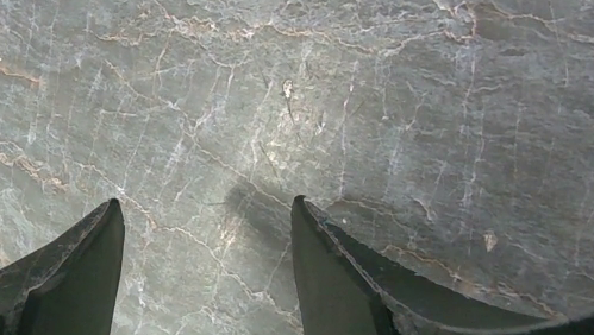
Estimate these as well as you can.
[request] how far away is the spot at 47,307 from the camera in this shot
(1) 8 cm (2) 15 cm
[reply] (1) 8 cm
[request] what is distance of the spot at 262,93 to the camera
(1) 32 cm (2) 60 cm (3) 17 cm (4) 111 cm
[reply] (3) 17 cm
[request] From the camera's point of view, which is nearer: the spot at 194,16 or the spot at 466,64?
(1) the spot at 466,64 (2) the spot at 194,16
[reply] (1) the spot at 466,64
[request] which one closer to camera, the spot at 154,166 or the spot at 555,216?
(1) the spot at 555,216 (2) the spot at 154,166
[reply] (1) the spot at 555,216
